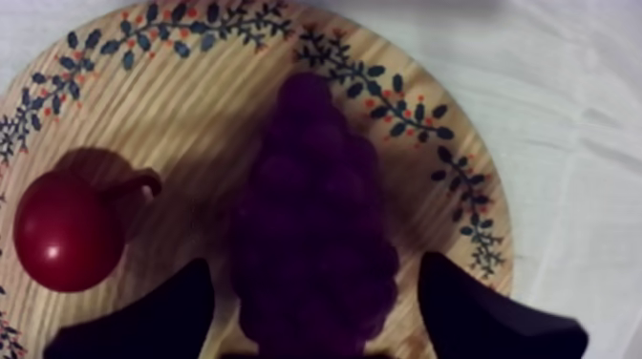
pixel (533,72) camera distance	0.158 m.
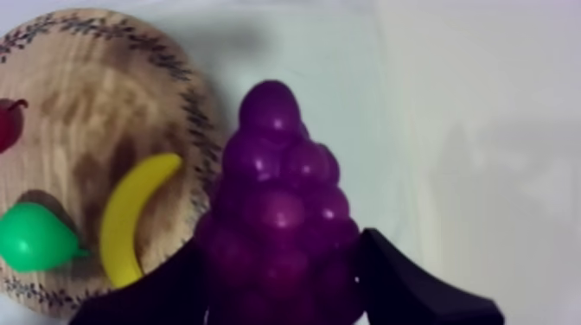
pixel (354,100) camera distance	0.392 m.
